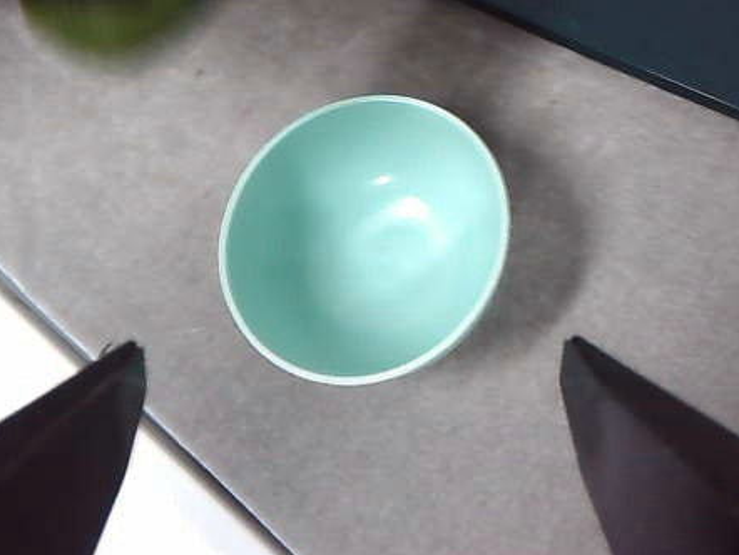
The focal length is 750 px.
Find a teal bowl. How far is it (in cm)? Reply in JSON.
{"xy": [366, 226], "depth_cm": 35.2}
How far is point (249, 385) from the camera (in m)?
0.35
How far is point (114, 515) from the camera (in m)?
0.35
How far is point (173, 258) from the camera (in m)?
0.39
